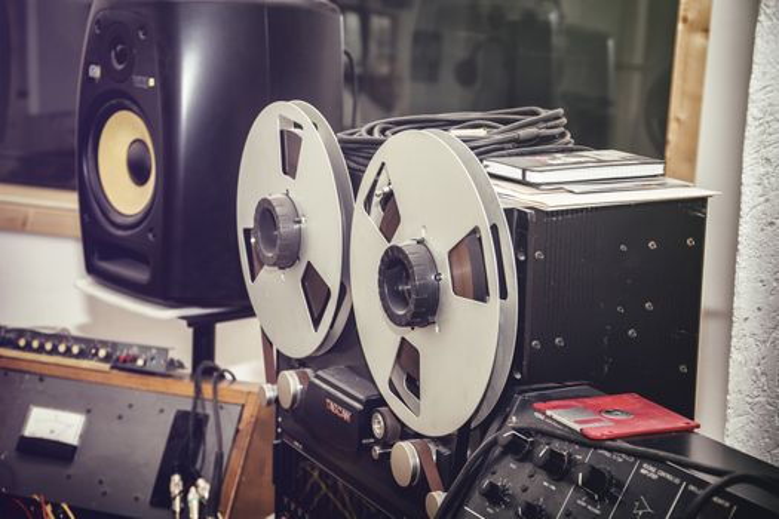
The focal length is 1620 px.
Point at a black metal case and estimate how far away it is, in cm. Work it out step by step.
Pixel: (612, 297)
Edge pixels: (557, 211), (687, 415)
Span in pixels = √((687 - 557)² + (415 - 211)²) = 242 px
True span ≈ 22.3 cm
Depth = focal length × true span / span in pixels = 1620 × 22.3 / 242 = 149.3 cm
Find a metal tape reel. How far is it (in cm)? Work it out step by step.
Pixel: (463, 267)
Edge pixels: (419, 131), (445, 433)
Span in pixels = √((445 - 419)² + (433 - 131)²) = 303 px
True span ≈ 27.6 cm
Depth = focal length × true span / span in pixels = 1620 × 27.6 / 303 = 147.6 cm
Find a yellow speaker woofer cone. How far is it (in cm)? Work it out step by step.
Pixel: (126, 163)
Edge pixels: (122, 110), (131, 215)
Span in pixels = √((131 - 122)² + (215 - 110)²) = 105 px
True span ≈ 13.3 cm
Depth = focal length × true span / span in pixels = 1620 × 13.3 / 105 = 205.2 cm
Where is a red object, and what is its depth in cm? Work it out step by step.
Pixel: (615, 415)
Edge pixels: (533, 407), (699, 424)
Span in pixels = √((699 - 533)² + (424 - 407)²) = 167 px
True span ≈ 14.6 cm
Depth = focal length × true span / span in pixels = 1620 × 14.6 / 167 = 141.6 cm
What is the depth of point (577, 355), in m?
1.475
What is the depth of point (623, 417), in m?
1.407
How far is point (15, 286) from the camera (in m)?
2.651
